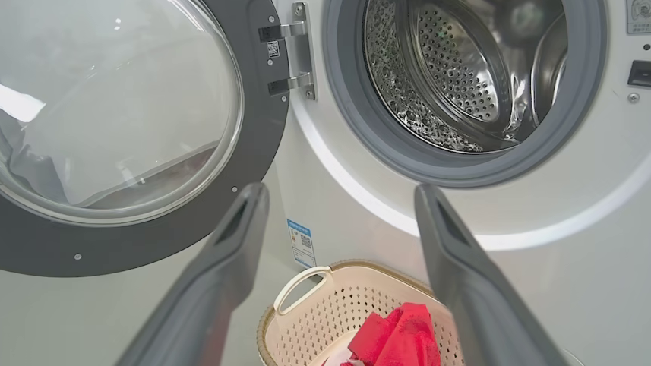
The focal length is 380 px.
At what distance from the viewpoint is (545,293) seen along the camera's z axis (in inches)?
16.07

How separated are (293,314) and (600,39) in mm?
452

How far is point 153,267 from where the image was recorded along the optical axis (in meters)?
0.80

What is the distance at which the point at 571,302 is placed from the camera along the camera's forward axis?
1.294 ft

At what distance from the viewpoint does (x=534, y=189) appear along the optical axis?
390 mm

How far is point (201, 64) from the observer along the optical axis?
0.42 meters

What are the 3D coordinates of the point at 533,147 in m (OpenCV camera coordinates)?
(0.208, -0.035, 0.371)

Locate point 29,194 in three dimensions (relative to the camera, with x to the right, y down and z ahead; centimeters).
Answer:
(-29.0, 1.1, 36.1)

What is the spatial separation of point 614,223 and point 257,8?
0.44m

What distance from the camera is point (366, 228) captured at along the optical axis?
21.49 inches

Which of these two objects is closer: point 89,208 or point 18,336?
point 89,208

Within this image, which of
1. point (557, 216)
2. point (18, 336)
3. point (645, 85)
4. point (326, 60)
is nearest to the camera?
point (645, 85)

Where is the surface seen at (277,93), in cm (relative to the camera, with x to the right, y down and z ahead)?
(-6.4, -12.1, 50.4)

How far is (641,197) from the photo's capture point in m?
0.32

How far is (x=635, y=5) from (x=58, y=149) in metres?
0.52

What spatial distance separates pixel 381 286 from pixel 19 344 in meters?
0.65

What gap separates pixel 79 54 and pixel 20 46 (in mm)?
45

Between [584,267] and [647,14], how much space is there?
0.772 ft

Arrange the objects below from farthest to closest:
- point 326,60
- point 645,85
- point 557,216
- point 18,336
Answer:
point 18,336 → point 326,60 → point 557,216 → point 645,85

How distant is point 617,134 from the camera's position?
32.4 centimetres

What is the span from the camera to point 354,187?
21.48 inches

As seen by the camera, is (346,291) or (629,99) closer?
(629,99)

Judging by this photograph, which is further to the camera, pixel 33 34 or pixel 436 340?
pixel 436 340
